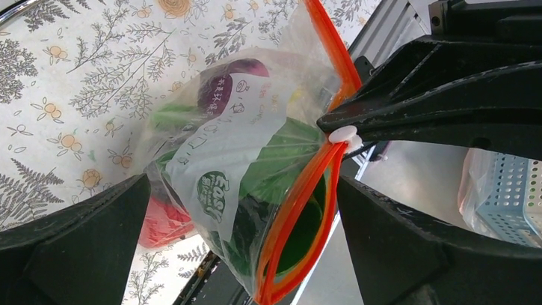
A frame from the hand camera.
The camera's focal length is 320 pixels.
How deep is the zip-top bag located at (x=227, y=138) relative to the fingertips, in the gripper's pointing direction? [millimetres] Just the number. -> 36
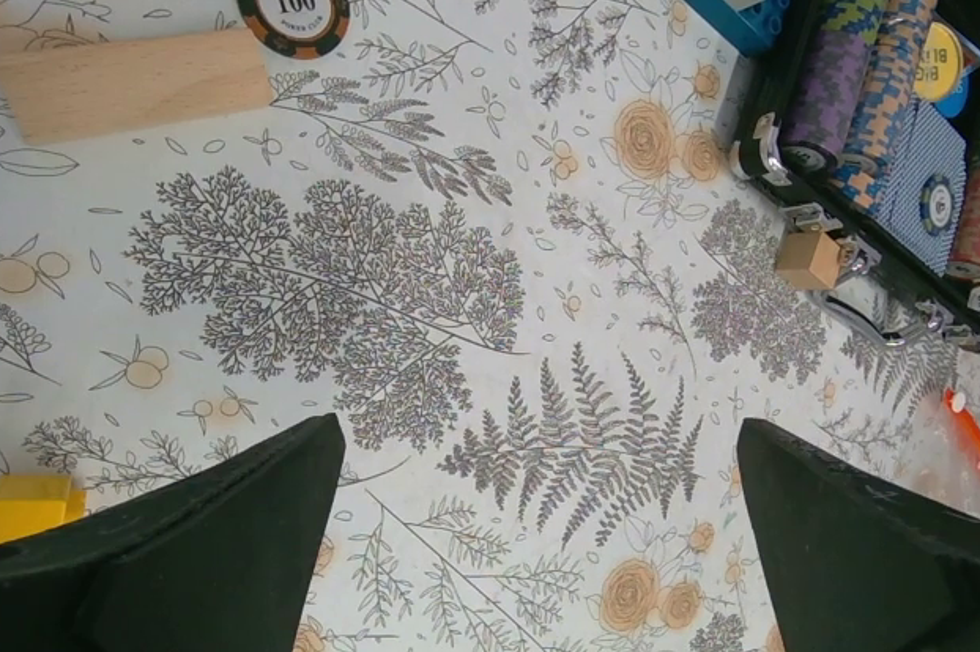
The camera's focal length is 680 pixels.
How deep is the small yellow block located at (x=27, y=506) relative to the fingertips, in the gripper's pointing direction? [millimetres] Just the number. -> 8
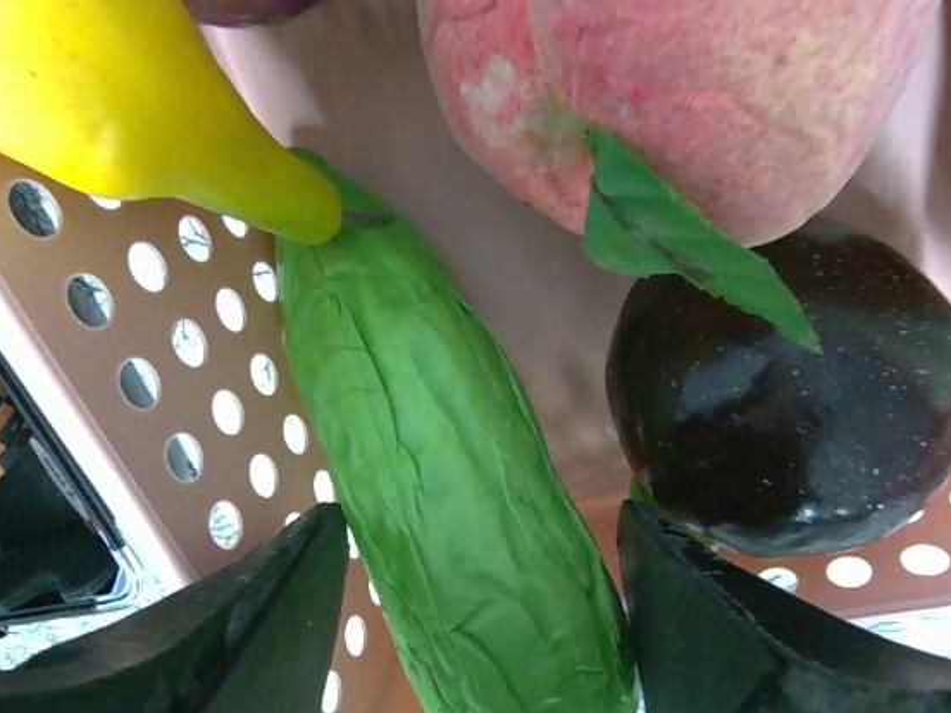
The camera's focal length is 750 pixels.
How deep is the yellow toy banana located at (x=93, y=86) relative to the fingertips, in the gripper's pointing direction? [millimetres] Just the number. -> 5
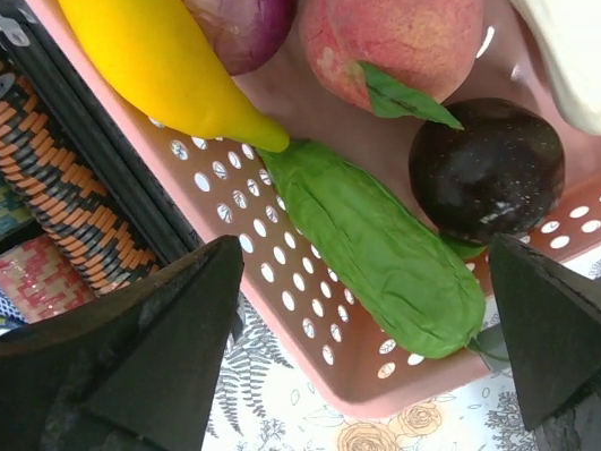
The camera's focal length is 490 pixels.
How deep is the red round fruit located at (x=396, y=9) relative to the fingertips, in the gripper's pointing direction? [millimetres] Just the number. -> 66
